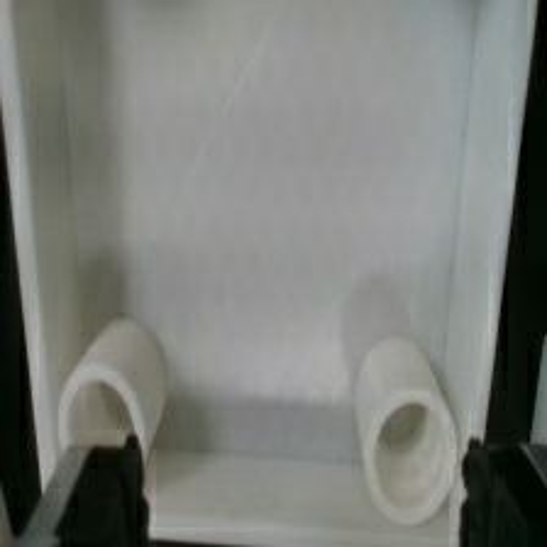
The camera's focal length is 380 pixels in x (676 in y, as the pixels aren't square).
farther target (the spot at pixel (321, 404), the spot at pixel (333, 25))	The spot at pixel (321, 404).
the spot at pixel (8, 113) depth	12 centimetres.
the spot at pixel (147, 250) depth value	16 centimetres.
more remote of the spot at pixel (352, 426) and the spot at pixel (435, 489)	The spot at pixel (352, 426).
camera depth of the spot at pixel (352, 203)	15 centimetres.
